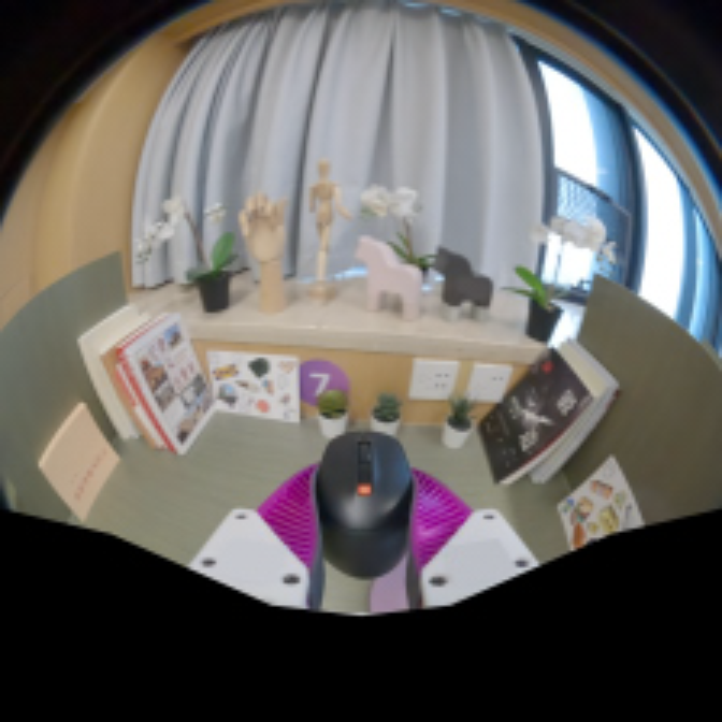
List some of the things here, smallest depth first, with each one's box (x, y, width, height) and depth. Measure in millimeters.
- red and white book: [113, 364, 55, 84], 390 mm
- beige notebook: [100, 348, 64, 100], 410 mm
- red and white book: [116, 313, 97, 141], 434 mm
- black book: [480, 348, 113, 135], 444 mm
- white orchid plant: [135, 197, 100, 87], 444 mm
- wooden mannequin figure: [239, 193, 48, 120], 476 mm
- small potted plant: [506, 268, 61, 74], 496 mm
- small potted plant: [316, 390, 32, 48], 535 mm
- black horse figurine: [435, 248, 58, 71], 539 mm
- pink horse figurine: [355, 235, 67, 84], 540 mm
- white orchid plant: [361, 184, 74, 87], 540 mm
- small potted plant: [371, 393, 32, 42], 542 mm
- wooden mannequin figure: [309, 158, 42, 142], 542 mm
- small potted plant: [442, 396, 35, 52], 543 mm
- sticker sheet: [206, 351, 94, 71], 571 mm

